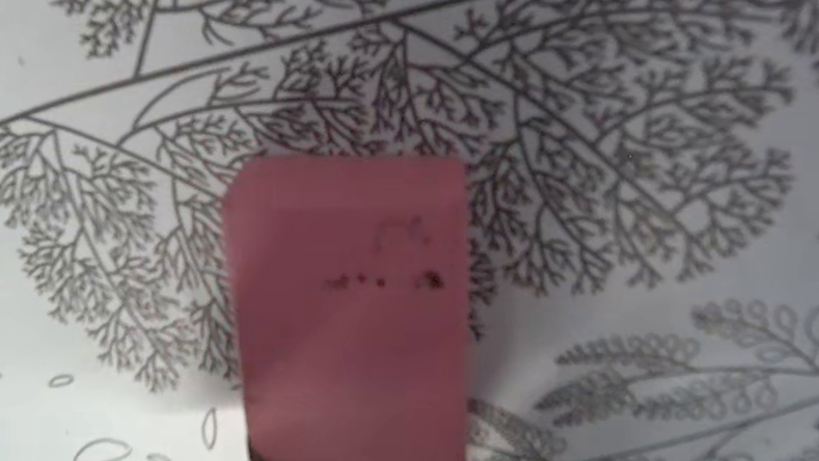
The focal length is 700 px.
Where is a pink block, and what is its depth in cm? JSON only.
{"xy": [343, 235], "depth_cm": 7.7}
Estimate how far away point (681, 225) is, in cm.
9.0
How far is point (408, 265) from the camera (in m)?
0.08
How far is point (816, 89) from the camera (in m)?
0.08
